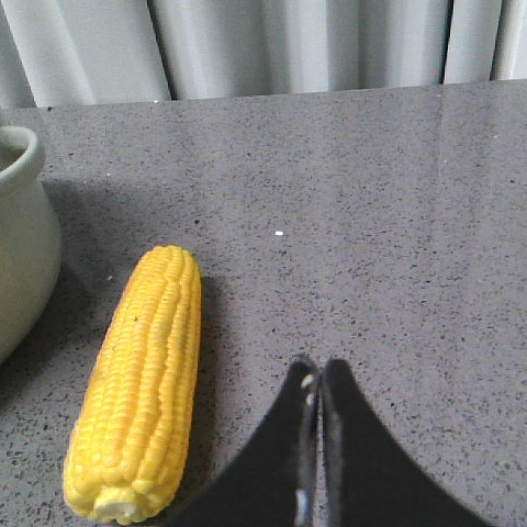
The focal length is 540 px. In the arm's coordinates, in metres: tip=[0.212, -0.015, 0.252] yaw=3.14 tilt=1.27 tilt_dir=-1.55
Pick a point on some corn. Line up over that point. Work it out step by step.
Corn: pixel (138, 383)
Where the gripper would land: below the image
Offset right in the image ≈ -0.086 m
Offset up in the image ≈ 0.082 m
Image right, in the arm's axes = (cos(yaw), sin(yaw)) = (cos(3.14), sin(3.14)) = (-1.000, 0.002)
Image up, in the arm's axes = (-sin(yaw), cos(yaw)) = (-0.002, -1.000)
Move = offset right * image right + offset up * image up = -0.086 * (-1.000, 0.002) + 0.082 * (-0.002, -1.000) = (0.086, -0.082) m
Goal = tip + move = (0.212, -0.015) + (0.086, -0.082) = (0.298, -0.097) m
Length of the move = sqrt(0.086^2 + (-0.082)^2) = 0.119 m
Lined up already (within 0.02 m)? 0.119 >= 0.02, so no
